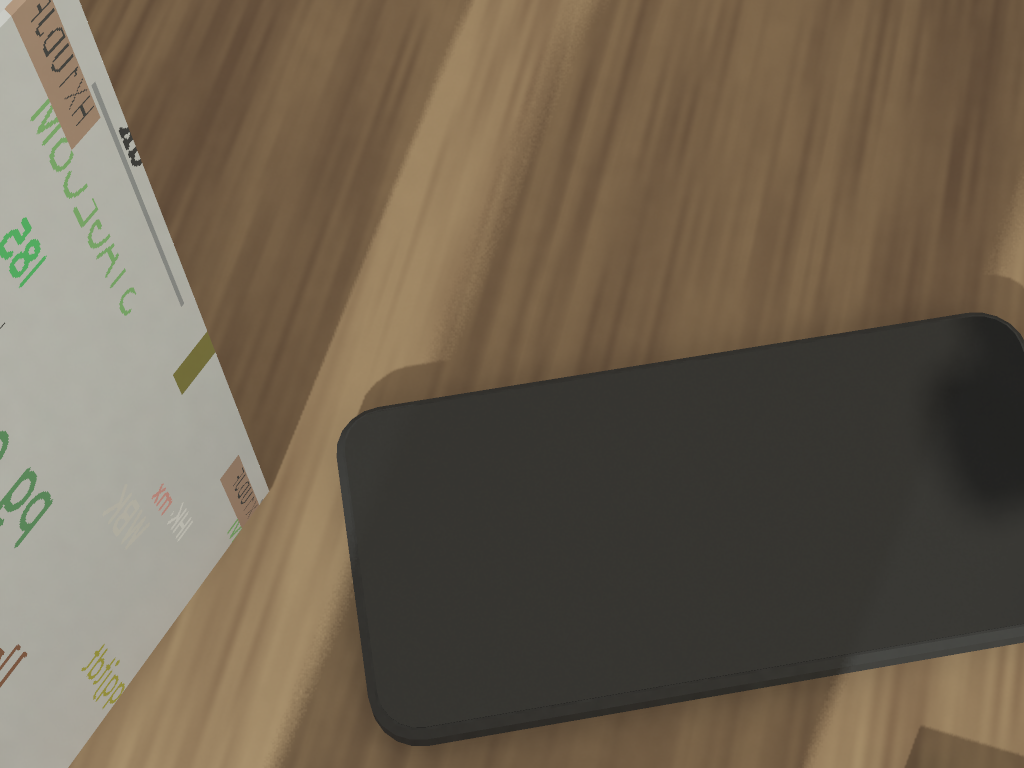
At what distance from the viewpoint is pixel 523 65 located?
0.390m

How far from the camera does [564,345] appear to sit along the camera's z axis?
1.159ft

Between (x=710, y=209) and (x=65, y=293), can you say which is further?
(x=710, y=209)

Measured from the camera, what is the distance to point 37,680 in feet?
0.918

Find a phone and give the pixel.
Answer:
(687, 527)

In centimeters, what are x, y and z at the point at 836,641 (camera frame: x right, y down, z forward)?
(6.5, 5.1, 31.2)

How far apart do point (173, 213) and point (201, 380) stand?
0.101 m

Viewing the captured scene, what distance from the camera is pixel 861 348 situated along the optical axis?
0.342 m

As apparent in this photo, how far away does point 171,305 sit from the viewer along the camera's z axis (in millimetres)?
259

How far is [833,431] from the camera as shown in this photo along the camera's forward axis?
1.093ft

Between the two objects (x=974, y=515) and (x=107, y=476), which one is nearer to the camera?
(x=107, y=476)

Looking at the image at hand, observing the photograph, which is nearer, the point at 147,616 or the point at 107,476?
the point at 107,476

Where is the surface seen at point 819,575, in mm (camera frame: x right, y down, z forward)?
(62, 39, 318)

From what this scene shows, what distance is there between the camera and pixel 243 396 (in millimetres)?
349

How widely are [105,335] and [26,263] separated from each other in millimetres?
30

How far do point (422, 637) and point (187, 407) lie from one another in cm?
6.9

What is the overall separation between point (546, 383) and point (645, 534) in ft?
0.133

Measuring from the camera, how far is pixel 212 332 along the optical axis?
35.6 cm
